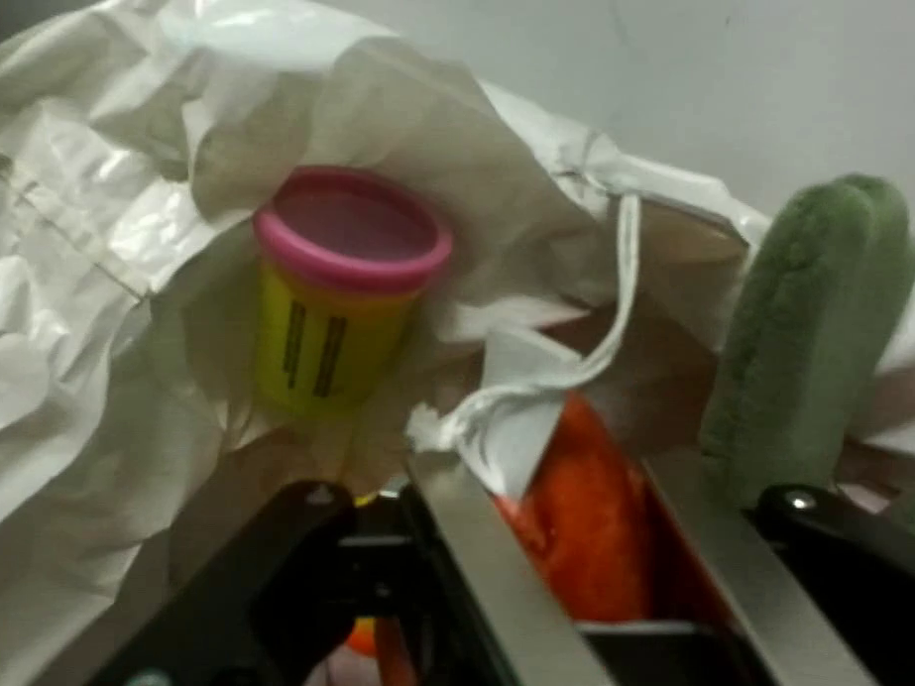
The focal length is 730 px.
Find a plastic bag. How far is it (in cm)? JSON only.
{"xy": [2, 407], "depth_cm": 16.1}
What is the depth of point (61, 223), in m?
0.170
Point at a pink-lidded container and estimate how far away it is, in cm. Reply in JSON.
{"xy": [355, 239], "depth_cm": 17.6}
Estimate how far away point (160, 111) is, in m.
0.164
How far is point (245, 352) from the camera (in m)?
0.209
